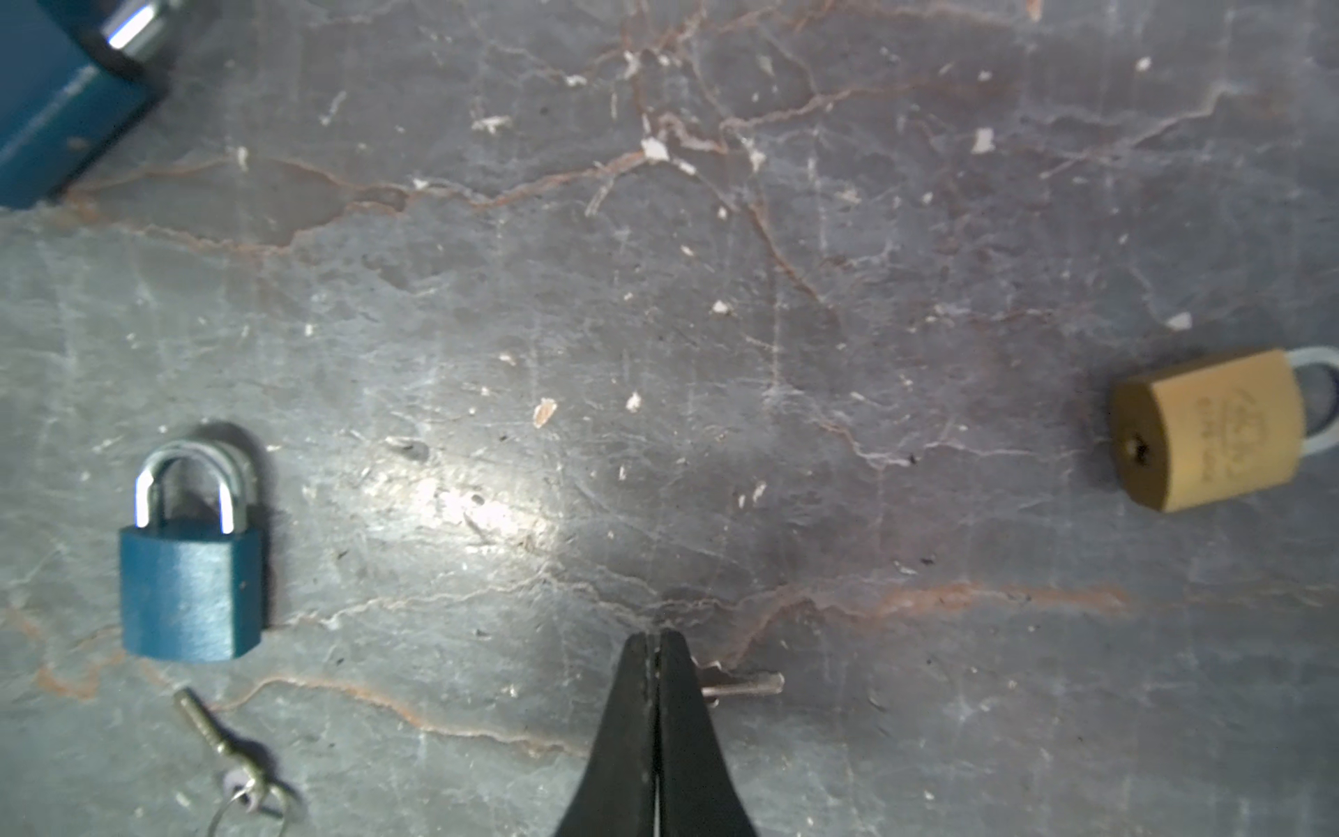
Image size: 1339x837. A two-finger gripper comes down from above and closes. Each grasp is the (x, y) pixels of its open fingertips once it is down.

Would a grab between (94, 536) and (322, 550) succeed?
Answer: Yes

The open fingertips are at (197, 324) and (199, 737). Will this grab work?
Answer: Yes

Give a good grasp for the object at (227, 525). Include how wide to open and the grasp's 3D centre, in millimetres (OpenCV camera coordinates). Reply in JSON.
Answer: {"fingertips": [[103, 536], [313, 549]], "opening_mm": 46, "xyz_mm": [-98, 29, 101]}

